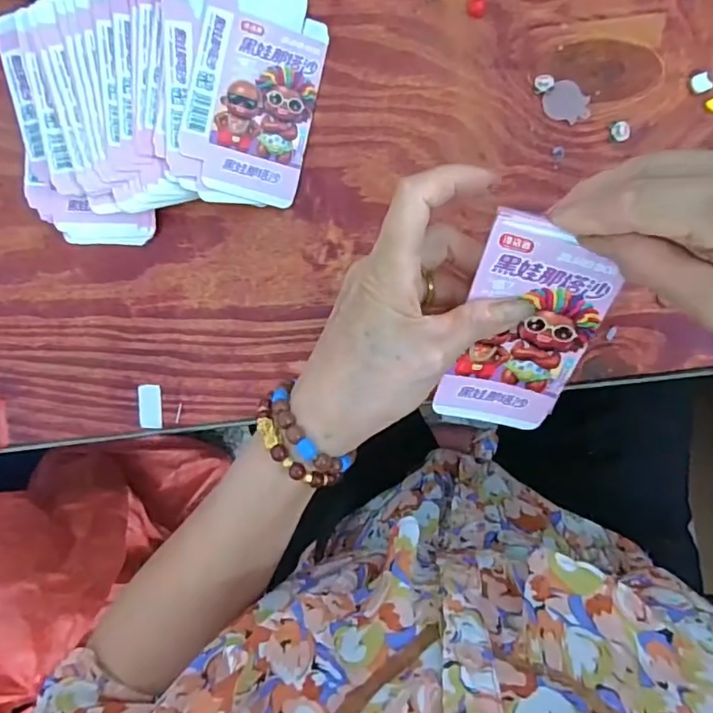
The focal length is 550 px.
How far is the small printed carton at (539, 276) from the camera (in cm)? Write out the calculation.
Edge pixels: (546, 218), (474, 425)
Actual size ≈ 11.3 cm
Apparent size = √((546 − 474)² + (425 − 218)²) = 219 px
Depth = focal length × actual size ÷ apparent size = 550 × 11.3 ÷ 219 = 28.4 cm
